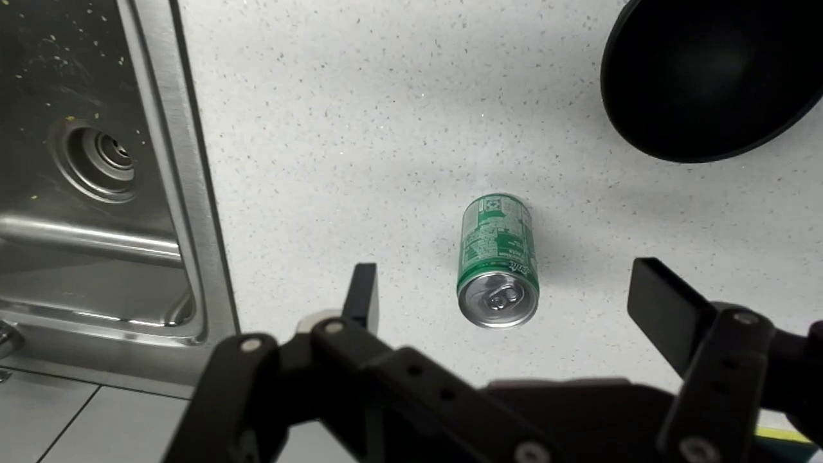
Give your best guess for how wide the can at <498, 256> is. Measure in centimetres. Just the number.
5.4
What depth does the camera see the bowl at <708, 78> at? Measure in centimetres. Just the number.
30.5
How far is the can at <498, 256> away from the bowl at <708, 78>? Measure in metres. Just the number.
0.178
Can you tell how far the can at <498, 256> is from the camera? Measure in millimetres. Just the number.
318
